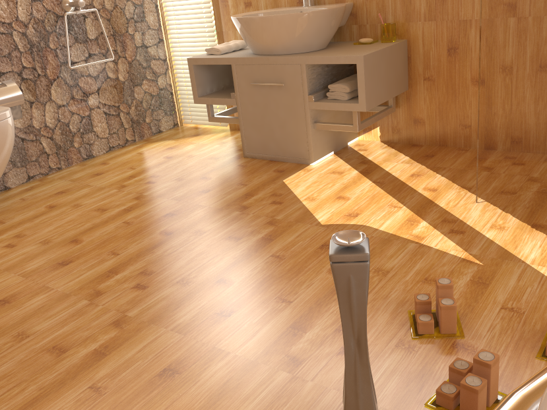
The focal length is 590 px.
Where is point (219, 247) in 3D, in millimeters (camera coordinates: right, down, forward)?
(-212, 167, 2293)

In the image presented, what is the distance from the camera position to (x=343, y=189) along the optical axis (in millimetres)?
2738

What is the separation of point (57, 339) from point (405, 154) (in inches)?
79.5

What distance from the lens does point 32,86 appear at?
3317 millimetres

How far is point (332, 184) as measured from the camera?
111 inches

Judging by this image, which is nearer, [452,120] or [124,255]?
[124,255]

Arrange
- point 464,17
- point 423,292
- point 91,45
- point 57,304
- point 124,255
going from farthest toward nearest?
point 91,45
point 464,17
point 124,255
point 57,304
point 423,292

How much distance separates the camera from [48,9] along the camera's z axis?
3.34m

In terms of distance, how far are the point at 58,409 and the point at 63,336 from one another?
36 centimetres

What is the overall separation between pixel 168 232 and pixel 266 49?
1178mm

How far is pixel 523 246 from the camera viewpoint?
80.0 inches

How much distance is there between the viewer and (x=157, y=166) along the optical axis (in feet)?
11.2

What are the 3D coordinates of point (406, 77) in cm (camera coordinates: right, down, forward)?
(72, -69, 315)

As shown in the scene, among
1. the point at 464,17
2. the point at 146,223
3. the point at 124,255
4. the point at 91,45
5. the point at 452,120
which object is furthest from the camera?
the point at 91,45

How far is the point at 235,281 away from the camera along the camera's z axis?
6.65 ft

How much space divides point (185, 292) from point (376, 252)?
27.2 inches

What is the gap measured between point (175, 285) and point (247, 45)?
1.64 m

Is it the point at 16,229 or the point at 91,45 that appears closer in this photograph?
the point at 16,229

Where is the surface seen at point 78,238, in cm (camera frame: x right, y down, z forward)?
(-84, 14, 254)

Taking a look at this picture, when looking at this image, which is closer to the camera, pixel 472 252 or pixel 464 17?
pixel 472 252

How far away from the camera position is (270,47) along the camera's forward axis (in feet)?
10.0

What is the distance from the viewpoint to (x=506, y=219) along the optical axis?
2242mm

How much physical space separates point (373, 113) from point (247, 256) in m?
1.53
